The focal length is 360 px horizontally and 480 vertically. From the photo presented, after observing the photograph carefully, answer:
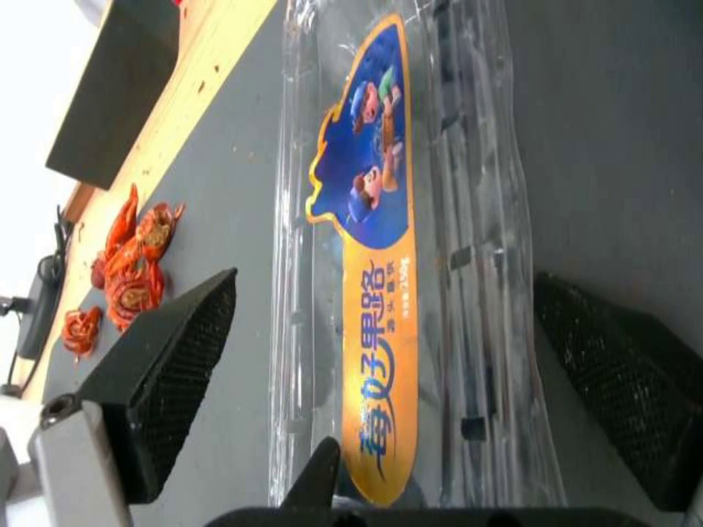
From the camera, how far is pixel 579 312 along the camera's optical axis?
95 millimetres

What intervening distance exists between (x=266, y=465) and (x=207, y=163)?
21.8 centimetres

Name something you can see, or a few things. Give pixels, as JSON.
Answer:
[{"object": "container", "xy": [307, 241]}]

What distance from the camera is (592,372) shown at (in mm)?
91

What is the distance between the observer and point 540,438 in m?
0.111

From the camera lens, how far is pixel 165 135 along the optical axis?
425 millimetres

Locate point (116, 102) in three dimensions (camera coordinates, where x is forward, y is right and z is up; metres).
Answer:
(0.458, -0.310, 0.161)

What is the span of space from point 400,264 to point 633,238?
0.072 meters

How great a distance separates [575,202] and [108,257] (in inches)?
17.23

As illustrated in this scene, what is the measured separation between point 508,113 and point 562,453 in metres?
0.094

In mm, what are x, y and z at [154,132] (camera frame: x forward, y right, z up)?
(454, -257, 130)

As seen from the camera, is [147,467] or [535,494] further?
[535,494]

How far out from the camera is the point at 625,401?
0.266ft

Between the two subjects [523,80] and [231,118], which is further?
[231,118]

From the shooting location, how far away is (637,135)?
0.364ft

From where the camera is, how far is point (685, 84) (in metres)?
0.106

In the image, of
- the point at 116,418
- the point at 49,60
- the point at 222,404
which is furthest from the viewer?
the point at 49,60

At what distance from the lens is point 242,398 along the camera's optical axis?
0.713 feet
